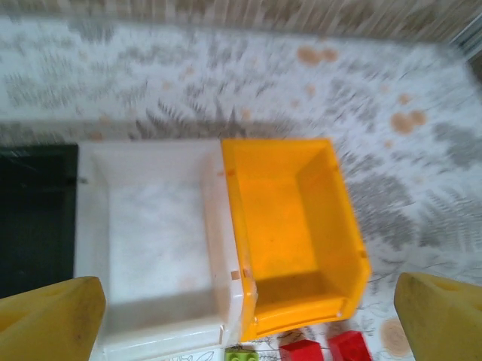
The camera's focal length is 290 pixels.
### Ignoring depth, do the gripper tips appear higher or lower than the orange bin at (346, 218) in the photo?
lower

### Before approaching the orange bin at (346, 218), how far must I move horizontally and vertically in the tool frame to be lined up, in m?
right: 0.097 / down: 0.083

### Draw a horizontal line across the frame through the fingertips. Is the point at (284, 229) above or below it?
above

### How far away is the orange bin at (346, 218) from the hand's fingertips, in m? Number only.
0.211

